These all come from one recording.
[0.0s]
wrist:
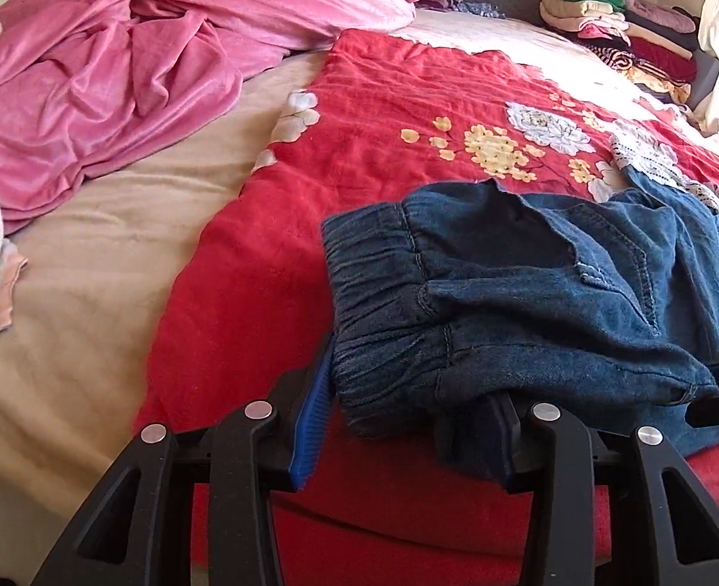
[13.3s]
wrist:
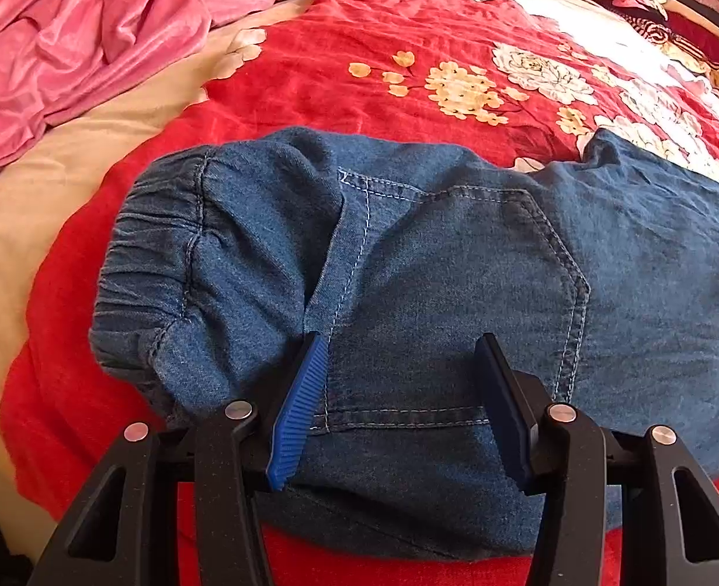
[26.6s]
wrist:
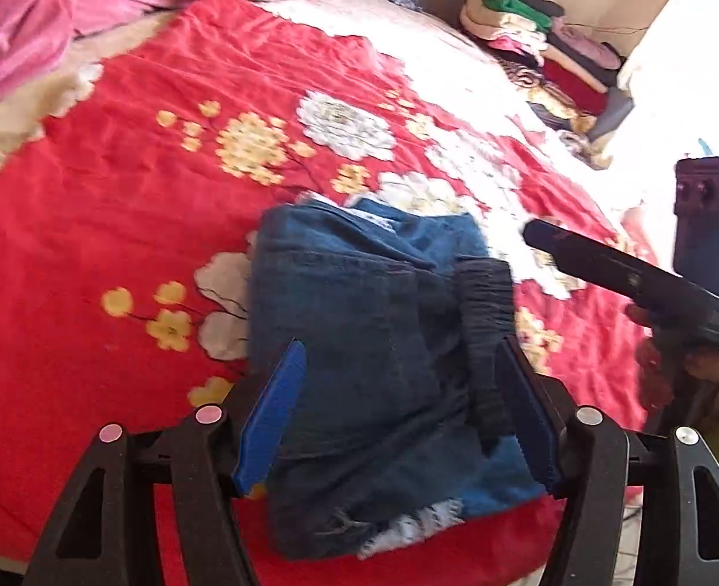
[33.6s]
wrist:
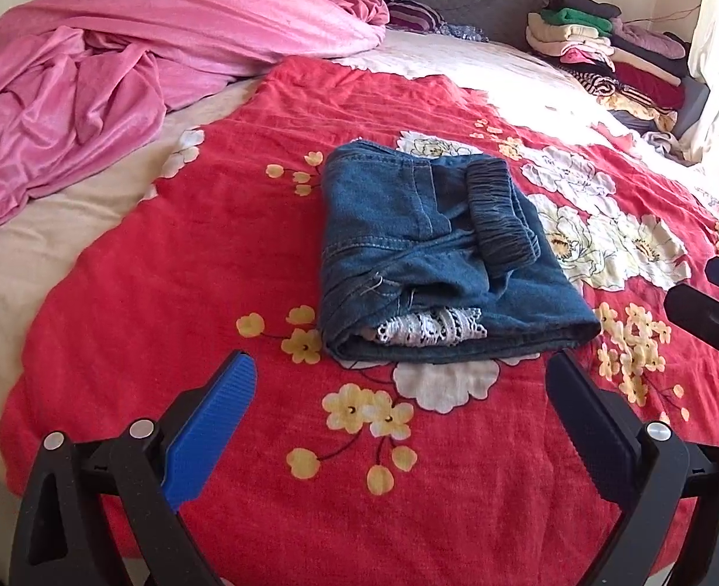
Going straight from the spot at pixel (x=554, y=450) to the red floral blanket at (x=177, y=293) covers 26 centimetres.
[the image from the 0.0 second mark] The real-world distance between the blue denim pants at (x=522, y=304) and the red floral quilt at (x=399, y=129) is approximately 25 centimetres.
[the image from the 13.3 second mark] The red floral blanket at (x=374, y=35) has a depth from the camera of 26 centimetres.
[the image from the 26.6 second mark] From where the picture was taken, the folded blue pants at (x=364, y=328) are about 17 centimetres away.
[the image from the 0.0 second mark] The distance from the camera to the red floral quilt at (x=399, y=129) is 31 centimetres.
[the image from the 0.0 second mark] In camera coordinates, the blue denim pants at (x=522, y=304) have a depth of 11 centimetres.
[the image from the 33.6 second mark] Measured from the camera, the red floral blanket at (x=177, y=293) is 23 centimetres away.
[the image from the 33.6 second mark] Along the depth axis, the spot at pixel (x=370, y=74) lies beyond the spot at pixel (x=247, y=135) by 25 centimetres.
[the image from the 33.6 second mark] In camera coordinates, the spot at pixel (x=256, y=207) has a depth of 30 centimetres.
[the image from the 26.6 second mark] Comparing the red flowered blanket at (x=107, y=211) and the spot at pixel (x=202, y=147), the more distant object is the spot at pixel (x=202, y=147).
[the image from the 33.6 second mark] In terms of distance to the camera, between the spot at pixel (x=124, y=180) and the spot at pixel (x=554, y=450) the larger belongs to the spot at pixel (x=124, y=180).
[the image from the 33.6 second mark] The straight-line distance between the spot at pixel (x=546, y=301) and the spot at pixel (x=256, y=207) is 24 centimetres.
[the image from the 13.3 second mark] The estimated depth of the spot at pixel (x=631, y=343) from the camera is 12 centimetres.
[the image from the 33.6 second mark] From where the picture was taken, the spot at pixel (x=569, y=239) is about 31 centimetres away.
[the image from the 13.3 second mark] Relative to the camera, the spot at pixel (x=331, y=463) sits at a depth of 10 centimetres.
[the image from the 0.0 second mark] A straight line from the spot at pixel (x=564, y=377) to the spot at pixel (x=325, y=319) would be 12 centimetres long.
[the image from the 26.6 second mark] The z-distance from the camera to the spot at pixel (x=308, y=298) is 17 centimetres.
